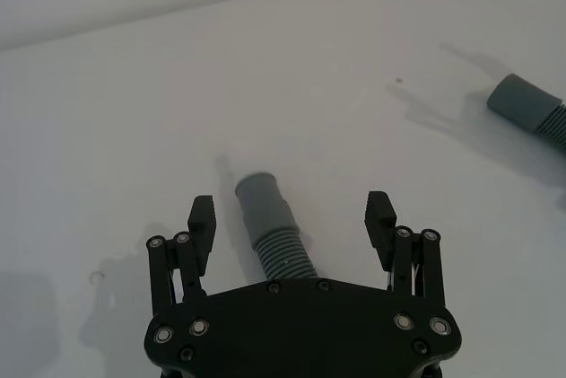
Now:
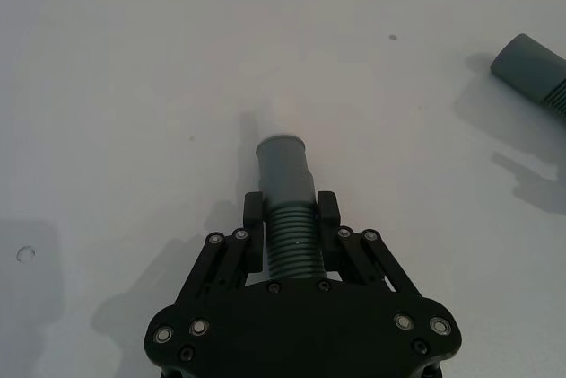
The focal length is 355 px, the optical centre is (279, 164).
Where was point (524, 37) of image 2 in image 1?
[513, 76]
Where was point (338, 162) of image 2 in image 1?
[359, 189]
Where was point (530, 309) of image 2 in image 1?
[537, 312]
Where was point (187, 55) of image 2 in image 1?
[226, 102]
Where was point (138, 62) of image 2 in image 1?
[186, 110]
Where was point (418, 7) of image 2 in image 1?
[420, 53]
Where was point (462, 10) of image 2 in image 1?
[459, 53]
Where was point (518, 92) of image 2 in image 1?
[513, 123]
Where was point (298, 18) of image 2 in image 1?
[316, 67]
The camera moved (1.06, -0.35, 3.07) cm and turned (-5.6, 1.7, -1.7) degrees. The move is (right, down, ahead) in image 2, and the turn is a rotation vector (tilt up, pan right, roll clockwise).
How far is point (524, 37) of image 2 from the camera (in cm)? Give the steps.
Same point in image 1: (513, 76)
Lens distortion: small
With the camera's turn undone = (513, 76) rotated by (5.6, -1.7, 1.7) degrees = (508, 47)
Disparity in x = 508 − 524 = -16 px
Pixels from centre = 508 − 279 = 229 px
Depth = (focal length × move right − pixels from centre × move ahead) ÷ disparity = (355 × 1.06 − 229 × 3.07) ÷ (-16) = (376.3 − 703.03) ÷ (-16) = -326.73 ÷ (-16) = 20.4 cm
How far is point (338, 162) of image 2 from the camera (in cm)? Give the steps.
Same point in image 1: (359, 189)
Lens distortion: small
With the camera's turn undone = (359, 189) rotated by (5.6, -1.7, 1.7) degrees = (348, 156)
Disparity in x = 348 − 338 = 10 px
Pixels from centre = 348 − 279 = 69 px
Depth = (focal length × move right − pixels from centre × move ahead) ÷ disparity = (355 × 1.06 − 69 × 3.07) ÷ 10 = (376.3 − 211.83) ÷ 10 = 164.47 ÷ 10 = 16.4 cm
